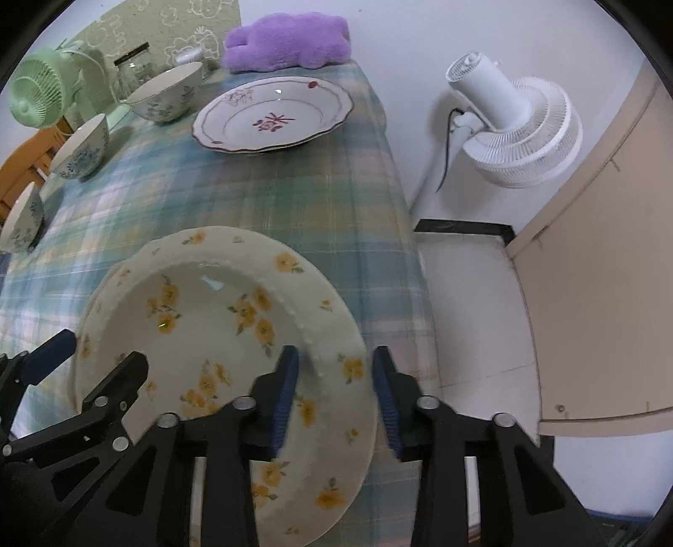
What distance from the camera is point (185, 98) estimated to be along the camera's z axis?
9.39 inches

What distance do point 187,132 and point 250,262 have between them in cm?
27.0

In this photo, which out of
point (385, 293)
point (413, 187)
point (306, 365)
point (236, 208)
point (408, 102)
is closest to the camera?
point (306, 365)

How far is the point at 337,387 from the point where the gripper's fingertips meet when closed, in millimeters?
19

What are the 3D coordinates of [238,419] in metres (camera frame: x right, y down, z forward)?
(-0.030, 0.040, 0.069)

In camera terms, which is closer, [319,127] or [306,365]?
[306,365]

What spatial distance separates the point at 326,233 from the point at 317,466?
0.157 metres

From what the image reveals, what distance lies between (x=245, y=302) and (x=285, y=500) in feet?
0.357

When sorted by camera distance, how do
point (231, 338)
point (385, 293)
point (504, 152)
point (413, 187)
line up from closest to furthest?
point (231, 338) → point (385, 293) → point (504, 152) → point (413, 187)

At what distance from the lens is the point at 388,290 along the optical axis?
0.590 feet

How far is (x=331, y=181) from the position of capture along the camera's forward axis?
217 millimetres

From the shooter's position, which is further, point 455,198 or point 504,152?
point 455,198

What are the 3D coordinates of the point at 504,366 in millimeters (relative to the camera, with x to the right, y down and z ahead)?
(694, 319, 857)

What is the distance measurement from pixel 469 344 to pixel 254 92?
3.314ft

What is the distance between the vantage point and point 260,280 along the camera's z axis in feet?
0.432

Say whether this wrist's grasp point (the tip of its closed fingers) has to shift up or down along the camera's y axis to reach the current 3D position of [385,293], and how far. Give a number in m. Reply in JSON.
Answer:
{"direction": "up", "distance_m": 0.033}

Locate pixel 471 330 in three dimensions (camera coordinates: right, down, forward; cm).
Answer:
(53.8, 16.4, 91.2)

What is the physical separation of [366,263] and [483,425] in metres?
0.139

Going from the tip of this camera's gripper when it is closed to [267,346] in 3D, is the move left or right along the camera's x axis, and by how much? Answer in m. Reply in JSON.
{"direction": "left", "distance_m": 0.038}

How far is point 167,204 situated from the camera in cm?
20.8

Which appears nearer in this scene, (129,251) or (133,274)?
(133,274)

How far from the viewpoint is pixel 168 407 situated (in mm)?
125

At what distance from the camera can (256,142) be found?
0.229 meters

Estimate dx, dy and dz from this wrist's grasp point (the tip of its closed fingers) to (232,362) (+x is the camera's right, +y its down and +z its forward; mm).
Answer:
(-61, 7, 11)

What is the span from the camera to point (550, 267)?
2.524ft

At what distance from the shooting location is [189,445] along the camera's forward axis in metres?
0.061

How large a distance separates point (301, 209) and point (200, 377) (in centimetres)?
14.7
